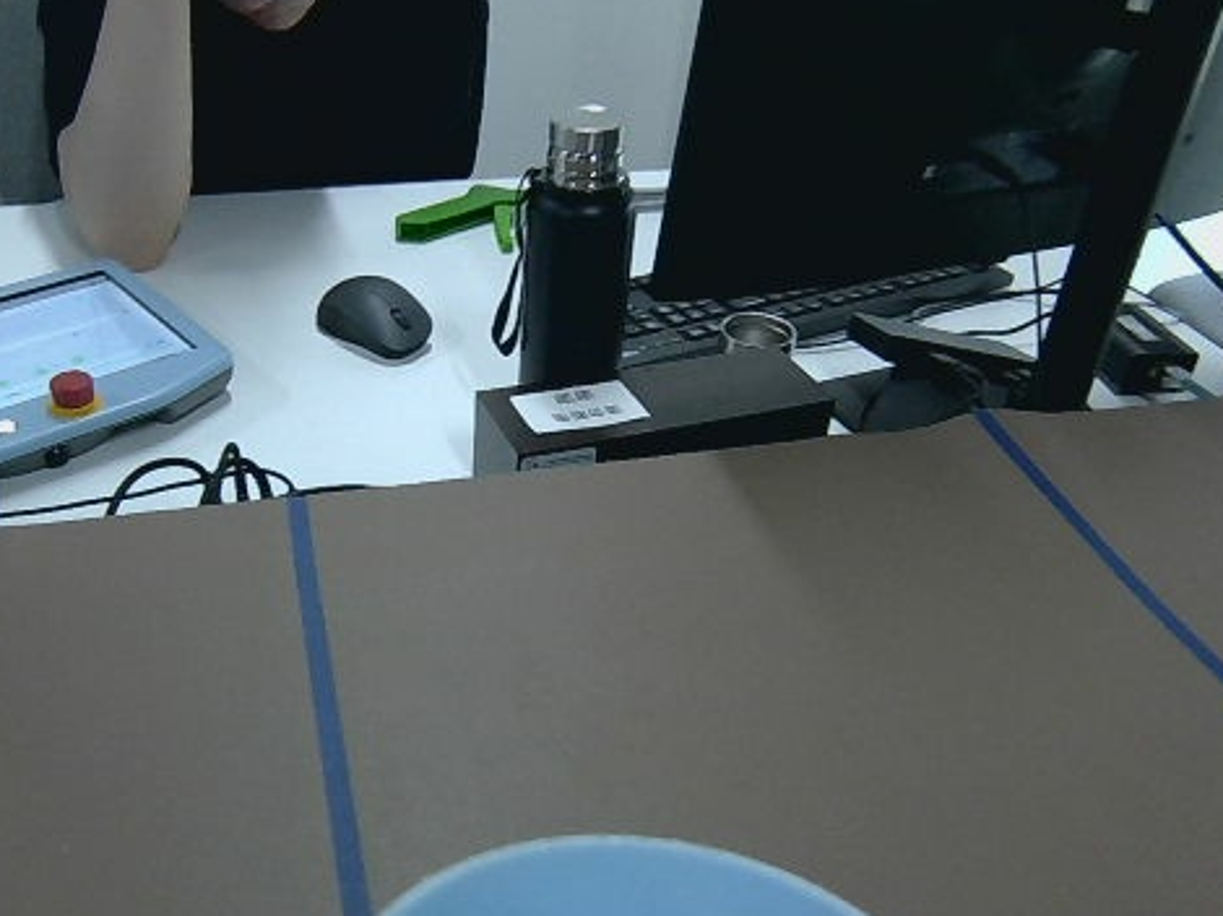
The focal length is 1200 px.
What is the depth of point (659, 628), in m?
0.531
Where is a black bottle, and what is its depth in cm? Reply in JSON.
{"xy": [576, 235], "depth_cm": 68.7}
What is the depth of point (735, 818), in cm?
43.1
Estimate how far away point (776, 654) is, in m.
0.519
